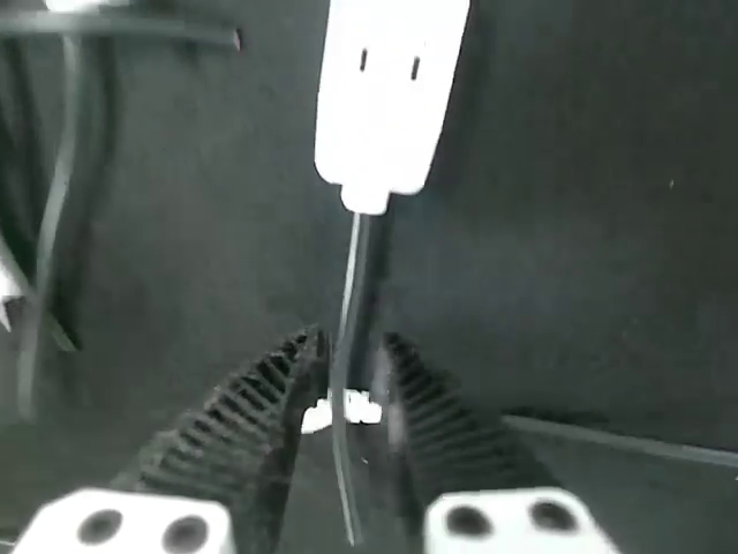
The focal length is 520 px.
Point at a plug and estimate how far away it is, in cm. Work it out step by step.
Location: (390, 57)
Edge pixels: (318, 94), (445, 110)
Apparent size = sqrt((445 - 318)^2 + (110 - 94)^2) = 128 px
Physical size ≈ 3.0 cm
Distance = focal length * physical size / apparent size = 520 * 3.0 / 128 = 12.2 cm
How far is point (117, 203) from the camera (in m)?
0.157
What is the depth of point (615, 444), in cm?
19.8
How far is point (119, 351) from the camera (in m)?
0.184
